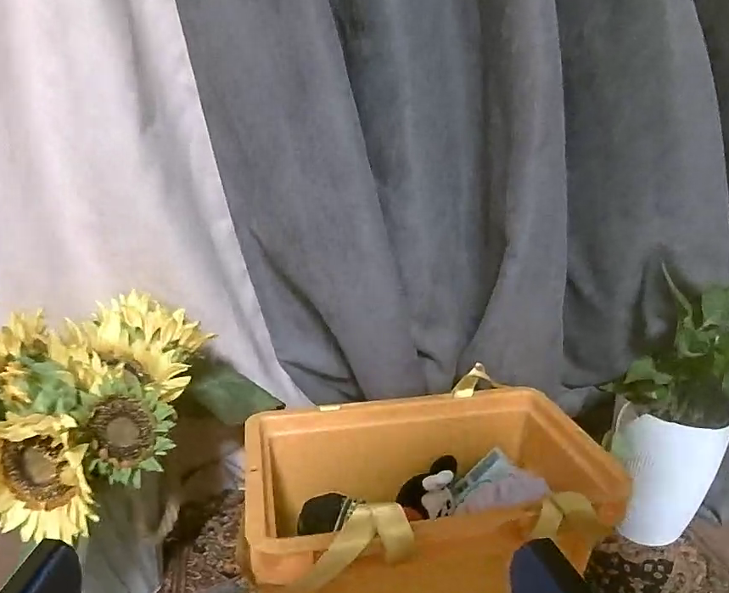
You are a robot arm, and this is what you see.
Prompt: Check whether the distance from the camera to the white potted plant near (675, 446) is below 95 cm.
Response: Yes.

Prompt: Where along the depth axis is the point at (618, 369), counting from the camera in centimeters? Just the number.
Response: 60.1

Prompt: how far is it the point at (300, 199) to the black-and-white mouse plush near (428, 484)
Report lengths in centimeters. Just the number.
Response: 27.3

Prompt: So how far away from us is the point at (137, 119) in this picture in centimeters? Just the number.
Response: 41.3

Prompt: the depth at the point at (300, 199) in centimeters? Just the number.
Response: 46.4

